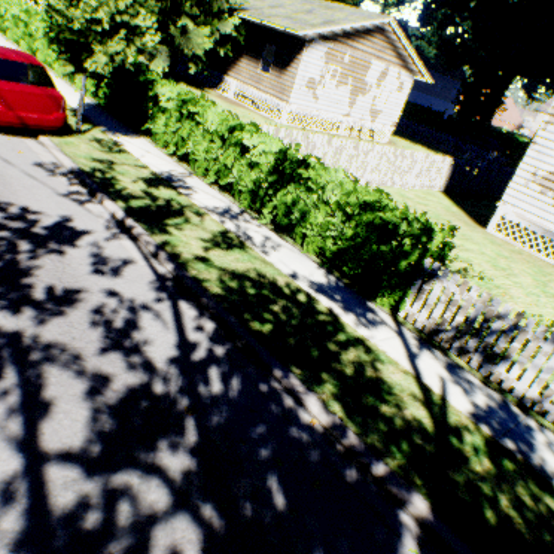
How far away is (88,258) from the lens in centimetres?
754

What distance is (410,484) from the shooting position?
5.11m

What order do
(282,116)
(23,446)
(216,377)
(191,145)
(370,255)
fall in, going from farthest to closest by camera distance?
(282,116) → (191,145) → (370,255) → (216,377) → (23,446)

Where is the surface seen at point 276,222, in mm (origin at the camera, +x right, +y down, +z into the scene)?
(-14, -1256, 11135)

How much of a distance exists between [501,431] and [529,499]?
46.0 inches

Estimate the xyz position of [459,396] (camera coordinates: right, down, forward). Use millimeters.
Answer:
(2693, 1773, 6987)

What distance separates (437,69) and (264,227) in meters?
71.9

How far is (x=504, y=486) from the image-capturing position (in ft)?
18.2

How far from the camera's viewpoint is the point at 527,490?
559 cm

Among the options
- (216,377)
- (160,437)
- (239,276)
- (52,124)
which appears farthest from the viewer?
(52,124)

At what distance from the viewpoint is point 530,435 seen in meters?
6.65

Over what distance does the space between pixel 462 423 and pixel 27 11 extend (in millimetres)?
23220

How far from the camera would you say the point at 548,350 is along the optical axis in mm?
7115

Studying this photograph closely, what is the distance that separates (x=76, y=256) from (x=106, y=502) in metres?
4.45

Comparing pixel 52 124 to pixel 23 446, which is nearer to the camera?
pixel 23 446

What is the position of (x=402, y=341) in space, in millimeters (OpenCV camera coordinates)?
(2115, 1094, 7978)

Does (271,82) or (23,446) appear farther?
(271,82)

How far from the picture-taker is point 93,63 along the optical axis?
11.7m

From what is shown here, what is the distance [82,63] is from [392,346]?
10123mm

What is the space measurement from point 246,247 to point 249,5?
24.0 meters

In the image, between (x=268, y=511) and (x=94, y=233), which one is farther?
(x=94, y=233)

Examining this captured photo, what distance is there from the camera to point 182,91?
43.0 ft

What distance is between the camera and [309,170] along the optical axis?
32.8 feet
